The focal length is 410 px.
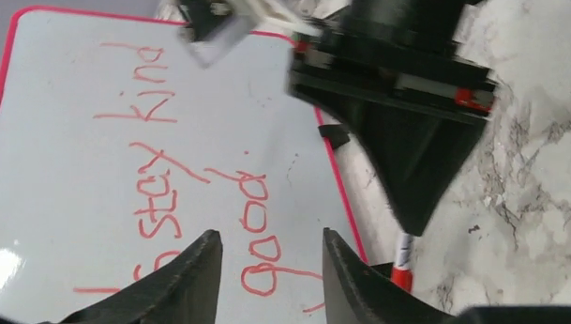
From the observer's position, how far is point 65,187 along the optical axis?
312 millimetres

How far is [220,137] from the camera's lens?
38.5 cm

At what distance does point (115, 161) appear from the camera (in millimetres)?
338

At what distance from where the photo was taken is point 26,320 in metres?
0.251

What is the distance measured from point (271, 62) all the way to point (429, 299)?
30.1 cm

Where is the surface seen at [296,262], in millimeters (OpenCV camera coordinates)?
(9, 82, 329)

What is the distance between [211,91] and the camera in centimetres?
41.7

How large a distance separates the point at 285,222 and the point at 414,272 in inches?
4.77

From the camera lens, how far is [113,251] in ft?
0.963

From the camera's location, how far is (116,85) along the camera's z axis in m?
0.386

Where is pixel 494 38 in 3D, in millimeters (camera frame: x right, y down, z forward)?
(196, -116, 383)

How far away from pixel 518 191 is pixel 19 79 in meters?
0.433

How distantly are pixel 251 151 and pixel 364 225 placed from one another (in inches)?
5.11

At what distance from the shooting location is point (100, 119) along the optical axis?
0.358 metres

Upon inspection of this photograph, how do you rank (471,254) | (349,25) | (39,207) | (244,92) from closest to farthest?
(349,25) < (39,207) < (471,254) < (244,92)

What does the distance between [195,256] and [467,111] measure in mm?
151

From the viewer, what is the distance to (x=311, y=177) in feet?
1.272

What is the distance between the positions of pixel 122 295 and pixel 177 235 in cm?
23.4

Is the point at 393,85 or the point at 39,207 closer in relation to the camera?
the point at 393,85

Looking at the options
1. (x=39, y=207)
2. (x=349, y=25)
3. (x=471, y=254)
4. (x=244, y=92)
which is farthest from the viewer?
(x=244, y=92)

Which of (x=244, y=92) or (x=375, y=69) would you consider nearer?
(x=375, y=69)

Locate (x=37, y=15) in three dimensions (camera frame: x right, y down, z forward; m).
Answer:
(-0.245, -0.144, 0.411)

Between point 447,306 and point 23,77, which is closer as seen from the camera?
point 447,306
